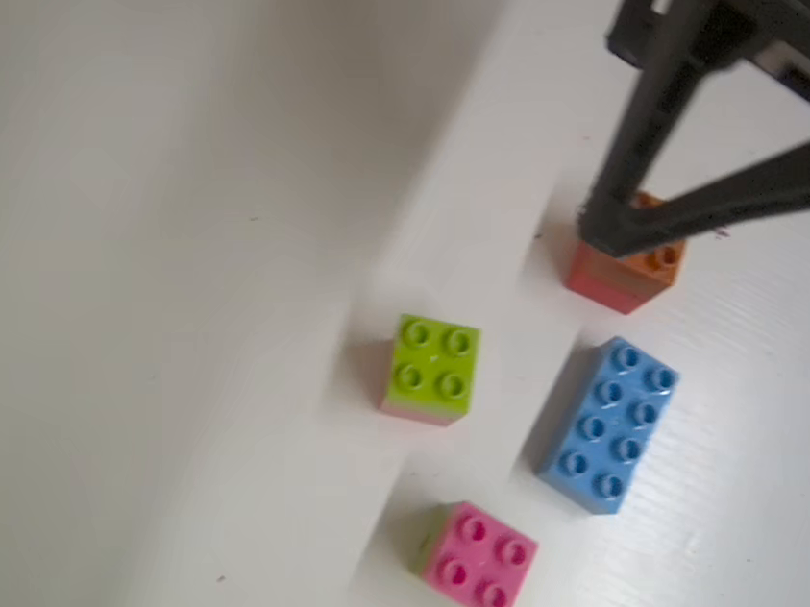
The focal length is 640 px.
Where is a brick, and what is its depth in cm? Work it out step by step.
Location: (478, 556)
Opposite edges: (430, 533), (521, 585)
Apparent size = √((521 − 430)² + (585 − 533)²) = 105 px
Real size ≈ 3.7 cm
Distance from the camera = focal length × real size ÷ apparent size = 640 × 3.7 ÷ 105 = 22.6 cm
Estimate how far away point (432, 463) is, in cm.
27.7
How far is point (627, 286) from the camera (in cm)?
27.5
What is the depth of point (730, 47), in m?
0.137
